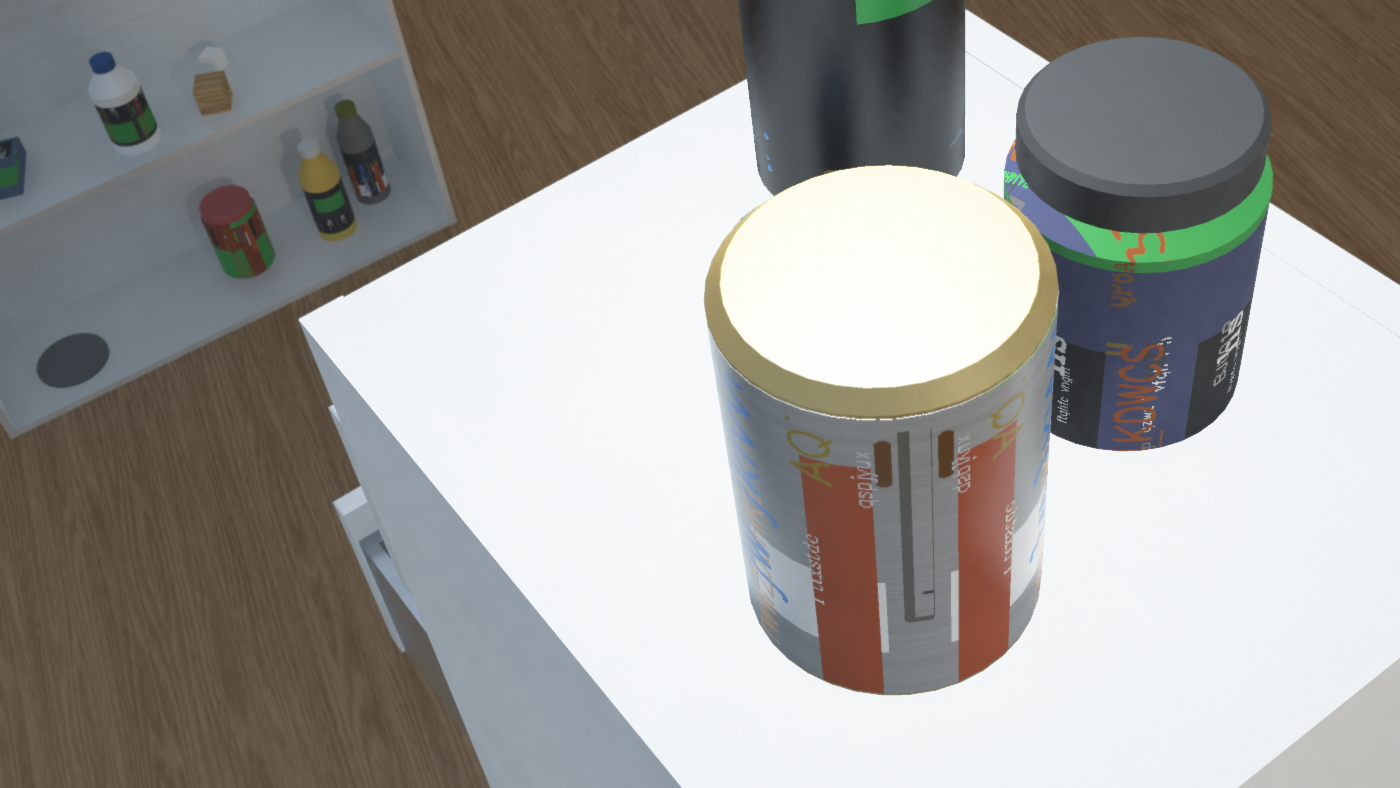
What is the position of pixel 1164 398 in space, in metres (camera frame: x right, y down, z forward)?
(0.118, 0.001, 0.433)

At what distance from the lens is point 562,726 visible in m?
0.501

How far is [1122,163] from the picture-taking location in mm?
391

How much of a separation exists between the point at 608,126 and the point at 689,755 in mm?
2334

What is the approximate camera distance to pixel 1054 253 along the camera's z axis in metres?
0.408

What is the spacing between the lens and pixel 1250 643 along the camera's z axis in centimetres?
41.2

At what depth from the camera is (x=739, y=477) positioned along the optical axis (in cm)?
38.1

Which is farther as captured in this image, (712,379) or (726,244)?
(712,379)

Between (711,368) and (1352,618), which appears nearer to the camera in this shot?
(1352,618)

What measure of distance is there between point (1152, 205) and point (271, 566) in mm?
1910

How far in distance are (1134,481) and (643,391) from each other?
0.139 metres

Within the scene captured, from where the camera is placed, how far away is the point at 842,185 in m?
0.374

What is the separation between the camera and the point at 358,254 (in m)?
2.529

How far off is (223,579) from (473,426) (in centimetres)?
177.1

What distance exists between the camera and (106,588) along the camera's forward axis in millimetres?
2171

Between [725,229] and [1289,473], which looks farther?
[725,229]

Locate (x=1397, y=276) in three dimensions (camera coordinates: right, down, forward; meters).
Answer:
(0.933, -0.157, 2.279)
